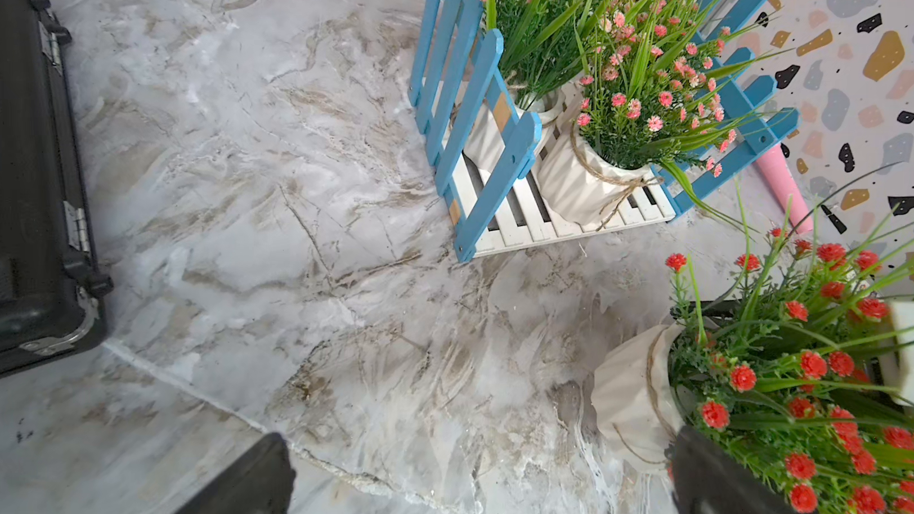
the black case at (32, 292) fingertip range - 26.2 centimeters
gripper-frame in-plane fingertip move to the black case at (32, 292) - left: 23.9 centimeters; down: 2.8 centimeters
